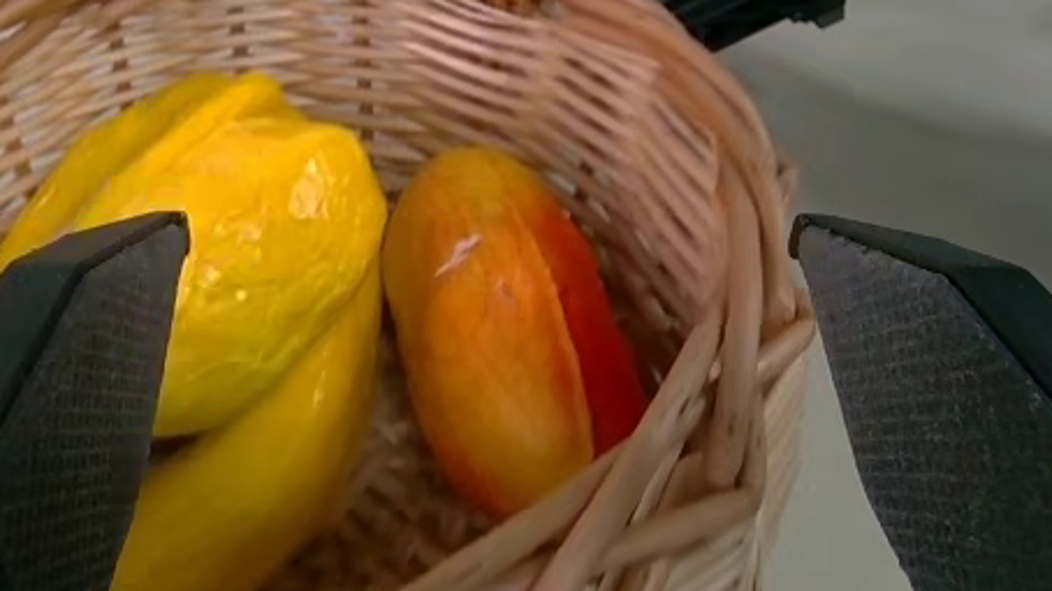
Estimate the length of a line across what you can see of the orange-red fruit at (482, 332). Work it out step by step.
Physical size ≈ 4.8 cm
Edge pixels: (402, 365), (604, 284)
Size in pixels = √((604 - 402)² + (365 - 284)²) = 218 px
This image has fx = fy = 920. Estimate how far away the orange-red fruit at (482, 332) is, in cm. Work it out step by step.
Depth = focal length · physical size / size in pixels = 920 · 4.8 / 218 = 20.3 cm
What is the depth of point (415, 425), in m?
0.23
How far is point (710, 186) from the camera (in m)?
0.17
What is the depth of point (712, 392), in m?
0.12
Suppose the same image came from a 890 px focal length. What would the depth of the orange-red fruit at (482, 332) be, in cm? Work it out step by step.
Depth = focal length · physical size / size in pixels = 890 · 4.8 / 218 = 19.6 cm
